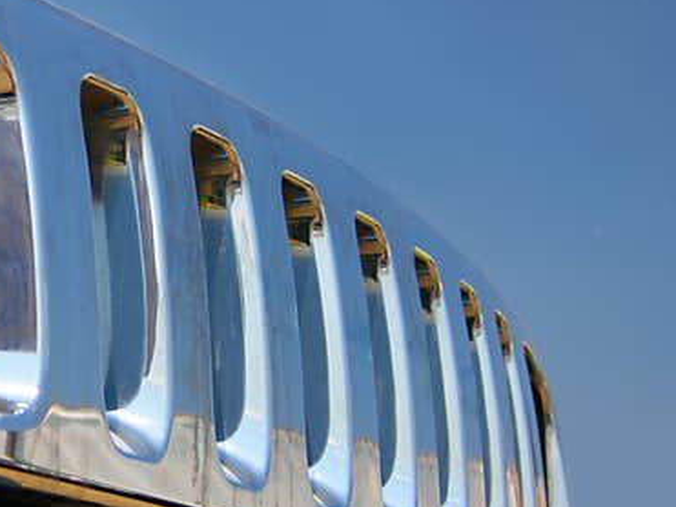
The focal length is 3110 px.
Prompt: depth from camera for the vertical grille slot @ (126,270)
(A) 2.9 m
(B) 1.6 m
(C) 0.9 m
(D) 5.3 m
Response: B

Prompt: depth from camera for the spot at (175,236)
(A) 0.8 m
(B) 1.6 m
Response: B

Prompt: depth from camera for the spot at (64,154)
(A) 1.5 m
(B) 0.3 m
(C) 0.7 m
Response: A

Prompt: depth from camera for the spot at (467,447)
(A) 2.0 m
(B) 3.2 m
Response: A

